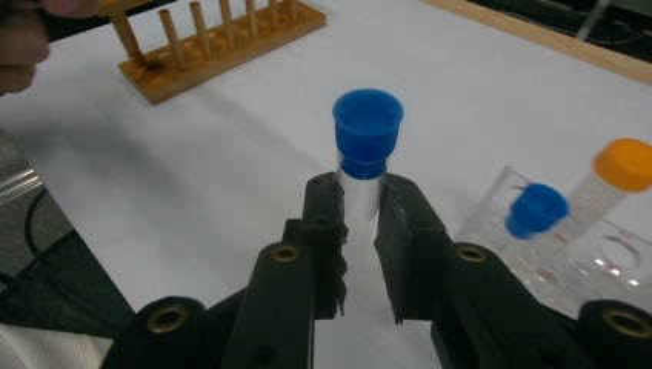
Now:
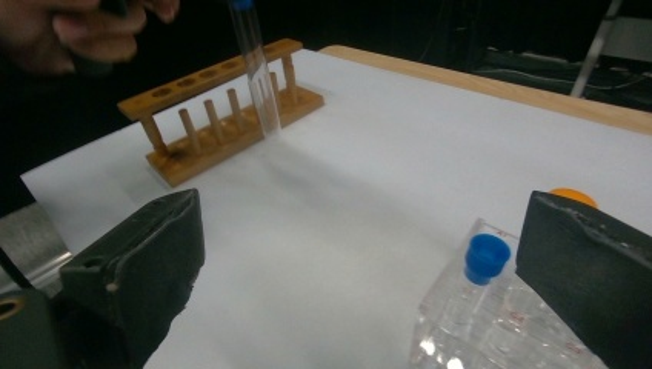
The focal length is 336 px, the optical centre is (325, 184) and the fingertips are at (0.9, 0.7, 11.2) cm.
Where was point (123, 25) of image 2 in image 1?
out of view
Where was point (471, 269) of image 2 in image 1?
[516, 221]
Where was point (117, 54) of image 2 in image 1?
out of view
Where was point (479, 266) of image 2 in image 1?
[527, 218]
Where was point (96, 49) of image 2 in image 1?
out of view
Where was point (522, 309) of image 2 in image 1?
[548, 266]
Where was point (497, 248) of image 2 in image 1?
[550, 199]
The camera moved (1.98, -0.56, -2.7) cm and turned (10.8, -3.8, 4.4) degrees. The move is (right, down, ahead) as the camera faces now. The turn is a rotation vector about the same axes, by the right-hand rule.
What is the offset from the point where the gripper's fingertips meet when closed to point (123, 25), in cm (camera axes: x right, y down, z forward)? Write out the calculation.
Same point in image 1: out of view, so can't triangulate
Estimated depth: about 20.8 cm
Right of the camera: about -12.6 cm
Down from the camera: about -10.0 cm
Offset = (right, down, depth) - fingertips = (-12.6, -10.0, 20.8) - (0.9, 0.7, 11.2) = (-13.5, -10.7, 9.6) cm
If I closed now, would that point be between the fingertips? no
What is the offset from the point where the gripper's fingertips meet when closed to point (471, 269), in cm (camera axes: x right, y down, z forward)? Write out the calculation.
Same point in image 1: (516, 221)
Lens distortion: small
Without the rotation = (516, 221) rotated by (-10.8, 3.8, -4.4) degrees = (560, 273)
Disparity in x = 560 - 471 = 89 px
Pixels from centre = 560 - 325 = 235 px
Depth = (focal length * move right - pixels from centre * move ahead) / disparity = (336 * 1.98 - 235 * (-2.7)) / 89 = (665.28 - (-634.5)) / 89 = 1299.78 / 89 = 14.6 cm
Right of the camera = (x - centre x) * depth / focal length = (471 - 325) * 14.6 / 336 = 6.3 cm
Down from the camera = (y - centre y) * depth / focal length = (269 - 184) * 14.6 / 336 = 3.7 cm
Offset = (right, down, depth) - fingertips = (6.3, 3.7, 14.6) - (0.9, 0.7, 11.2) = (5.4, 3.0, 3.4) cm
If I closed now, would that point be between the fingertips? no
